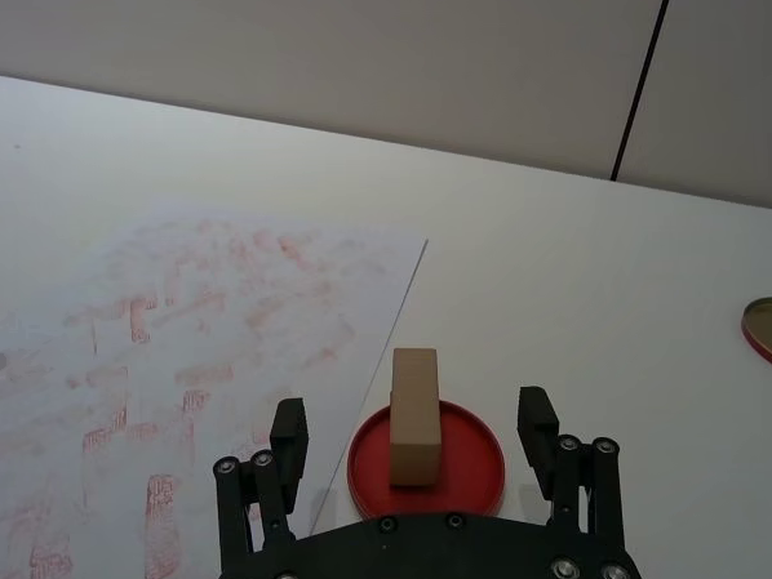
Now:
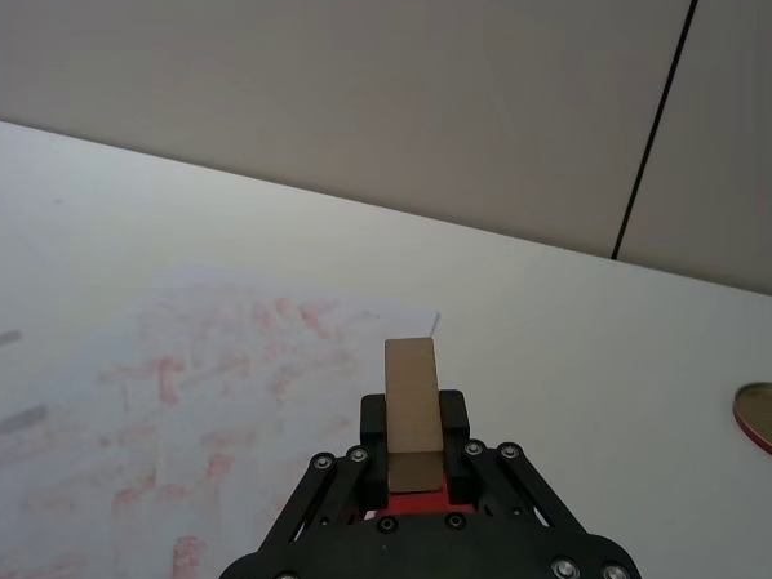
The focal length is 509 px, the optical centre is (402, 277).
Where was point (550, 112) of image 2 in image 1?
[543, 21]
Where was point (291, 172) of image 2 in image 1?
[269, 105]
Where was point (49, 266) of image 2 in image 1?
[12, 210]
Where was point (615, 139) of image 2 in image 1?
[614, 48]
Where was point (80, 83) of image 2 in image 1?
[36, 18]
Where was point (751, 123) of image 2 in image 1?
[766, 19]
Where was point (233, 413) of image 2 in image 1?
[208, 349]
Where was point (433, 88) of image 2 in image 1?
[415, 1]
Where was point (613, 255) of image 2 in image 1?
[613, 176]
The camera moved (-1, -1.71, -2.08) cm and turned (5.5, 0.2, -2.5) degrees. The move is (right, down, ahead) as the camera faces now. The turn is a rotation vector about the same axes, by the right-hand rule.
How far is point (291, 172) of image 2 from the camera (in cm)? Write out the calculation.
Same point in image 1: (269, 105)
Lens distortion: small
Without the rotation = (269, 105) rotated by (-5.5, -0.2, 2.5) degrees = (277, 152)
Disparity in y = 152 - 172 = -20 px
Pixels from centre = 152 - 277 = -125 px
Depth = (focal length * move down - pixels from centre * move ahead) / disparity = (509 * (-1.71) - (-125) * (-2.08)) / (-20) = (-870.39 - 260) / (-20) = -1130.39 / (-20) = 56.5 cm
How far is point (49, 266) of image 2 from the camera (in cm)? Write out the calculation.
Same point in image 1: (12, 210)
Lens distortion: small
Without the rotation = (12, 210) rotated by (-5.5, -0.2, 2.5) degrees = (15, 242)
Disparity in x = 15 - 49 = -34 px
Pixels from centre = 15 - 402 = -387 px
Depth = (focal length * move right - pixels from centre * move ahead) / disparity = (509 * (-1) - (-387) * (-2.08)) / (-34) = (-509 - 804.96) / (-34) = -1313.96 / (-34) = 38.6 cm
